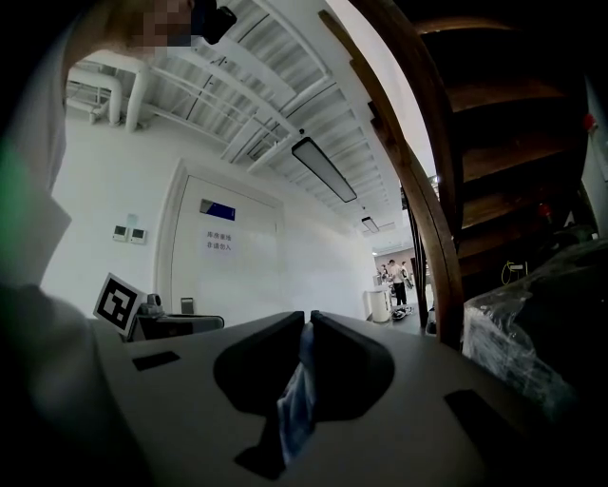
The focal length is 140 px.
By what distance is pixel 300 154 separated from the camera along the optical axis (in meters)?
1.13

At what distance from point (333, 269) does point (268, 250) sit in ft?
4.25

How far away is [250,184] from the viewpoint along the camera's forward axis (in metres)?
1.32

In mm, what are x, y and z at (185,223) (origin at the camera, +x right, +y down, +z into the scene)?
(-810, -133, 781)

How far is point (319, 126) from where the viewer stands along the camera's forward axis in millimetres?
1174

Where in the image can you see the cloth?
(297, 409)

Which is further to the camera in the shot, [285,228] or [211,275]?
[285,228]

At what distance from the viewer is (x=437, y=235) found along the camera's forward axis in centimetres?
61.6

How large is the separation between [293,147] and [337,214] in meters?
2.17

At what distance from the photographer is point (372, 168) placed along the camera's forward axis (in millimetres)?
1821

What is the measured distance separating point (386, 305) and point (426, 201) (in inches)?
115.94

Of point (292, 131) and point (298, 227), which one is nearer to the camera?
point (292, 131)

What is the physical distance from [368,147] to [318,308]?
2054 mm

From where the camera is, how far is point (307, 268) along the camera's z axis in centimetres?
172.5

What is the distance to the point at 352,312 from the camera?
2494 mm

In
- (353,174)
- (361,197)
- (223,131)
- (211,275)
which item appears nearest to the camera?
(211,275)

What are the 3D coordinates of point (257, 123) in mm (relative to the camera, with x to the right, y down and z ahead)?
(-373, -899, 860)

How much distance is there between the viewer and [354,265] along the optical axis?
10.315 ft
